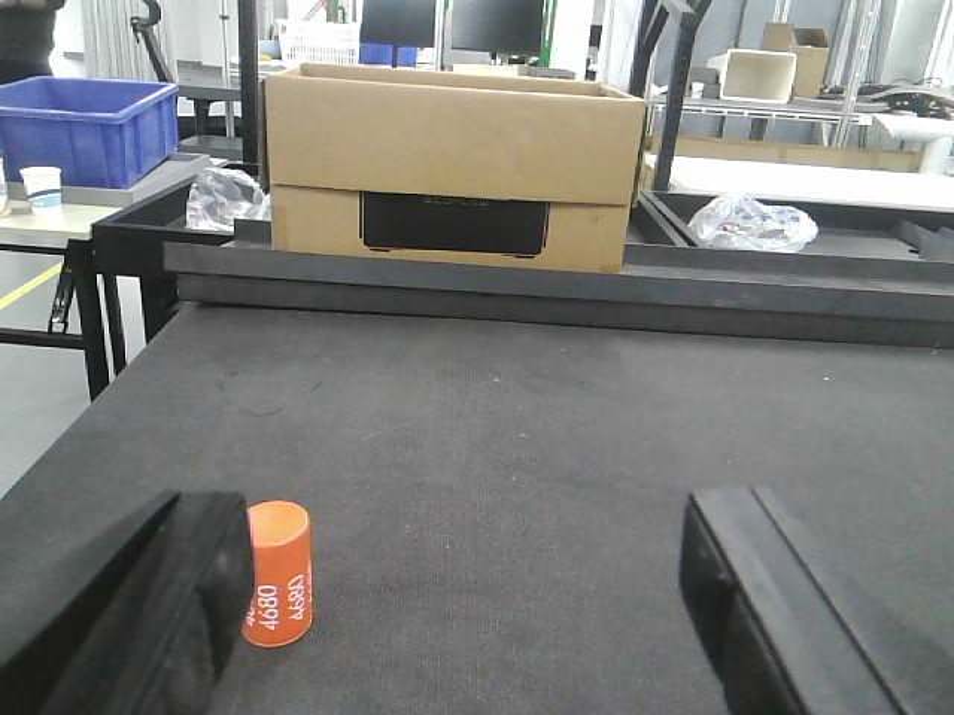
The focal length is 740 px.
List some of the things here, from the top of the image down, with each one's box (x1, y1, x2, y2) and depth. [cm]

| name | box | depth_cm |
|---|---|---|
| brown cardboard box | [265, 64, 645, 273] | 89.9 |
| blue plastic crate | [0, 77, 177, 189] | 140.7 |
| clear plastic bag | [186, 167, 271, 232] | 138.5 |
| white paper cup | [21, 167, 63, 214] | 135.8 |
| clear plastic bag | [689, 194, 818, 253] | 166.7 |
| orange cylinder | [243, 500, 313, 646] | 45.5 |

